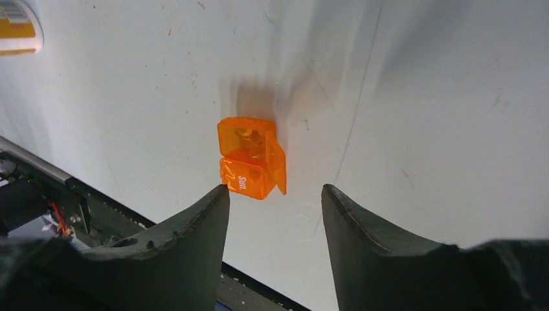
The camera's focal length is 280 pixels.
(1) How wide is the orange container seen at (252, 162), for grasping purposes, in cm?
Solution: Just about 4.8 cm.
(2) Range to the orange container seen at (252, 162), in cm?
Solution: I'd estimate 20.0 cm.
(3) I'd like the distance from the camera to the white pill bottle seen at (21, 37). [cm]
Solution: Depth: 26.7 cm.
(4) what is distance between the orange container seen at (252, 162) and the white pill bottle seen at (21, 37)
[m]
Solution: It comes to 0.267 m.
